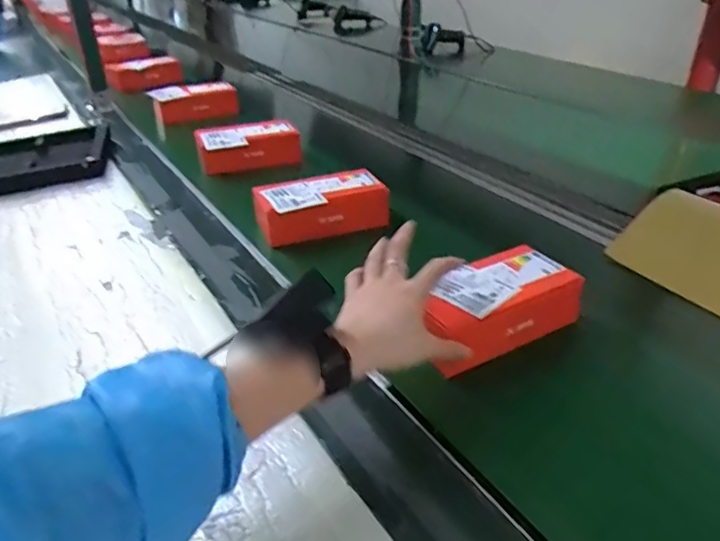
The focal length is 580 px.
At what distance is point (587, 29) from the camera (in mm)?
1989

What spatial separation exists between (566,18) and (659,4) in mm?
360

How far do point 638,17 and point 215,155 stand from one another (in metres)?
1.716

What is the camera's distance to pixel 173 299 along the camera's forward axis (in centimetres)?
71.4

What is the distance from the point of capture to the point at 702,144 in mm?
1895

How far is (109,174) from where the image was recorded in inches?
41.14

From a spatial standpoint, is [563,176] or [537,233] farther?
[563,176]

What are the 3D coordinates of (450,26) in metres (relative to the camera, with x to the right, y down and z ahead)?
(0.277, -0.741, 1.763)

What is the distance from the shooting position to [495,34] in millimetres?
1849

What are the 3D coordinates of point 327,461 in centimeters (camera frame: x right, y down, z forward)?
(-2.7, 15.8, 47.9)

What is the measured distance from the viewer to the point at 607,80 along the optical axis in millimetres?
1880

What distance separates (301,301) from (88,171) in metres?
0.795

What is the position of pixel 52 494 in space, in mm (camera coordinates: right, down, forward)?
(-161, 117, 302)

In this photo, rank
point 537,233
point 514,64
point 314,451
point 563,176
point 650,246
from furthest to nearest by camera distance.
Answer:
point 563,176 > point 514,64 > point 537,233 > point 650,246 > point 314,451

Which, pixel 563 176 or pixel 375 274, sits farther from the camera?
pixel 563 176

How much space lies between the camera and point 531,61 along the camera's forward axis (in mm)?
1846

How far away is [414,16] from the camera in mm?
1690

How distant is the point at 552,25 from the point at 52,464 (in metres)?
2.034

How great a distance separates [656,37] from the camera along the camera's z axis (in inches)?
81.68

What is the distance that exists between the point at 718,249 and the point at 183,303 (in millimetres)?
639

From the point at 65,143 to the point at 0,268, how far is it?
1.482ft

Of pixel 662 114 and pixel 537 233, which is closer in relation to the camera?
pixel 537 233

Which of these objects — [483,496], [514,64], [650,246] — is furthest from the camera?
[514,64]
